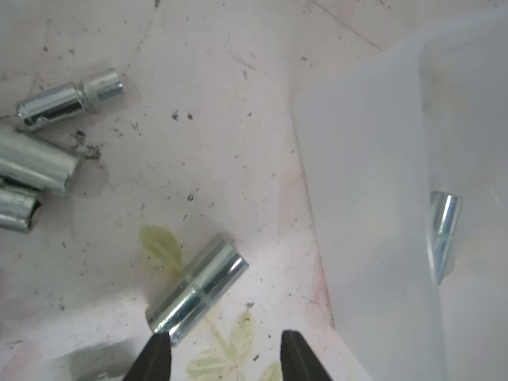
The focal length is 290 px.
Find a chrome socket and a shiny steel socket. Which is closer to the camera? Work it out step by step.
Chrome socket: pixel (62, 101), depth ≈ 10.6 cm
Shiny steel socket: pixel (218, 266), depth ≈ 12.7 cm
Depths: 10.6 < 12.7
Closer: chrome socket
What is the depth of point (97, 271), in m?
0.126
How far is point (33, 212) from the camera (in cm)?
10.9
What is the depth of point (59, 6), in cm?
11.0
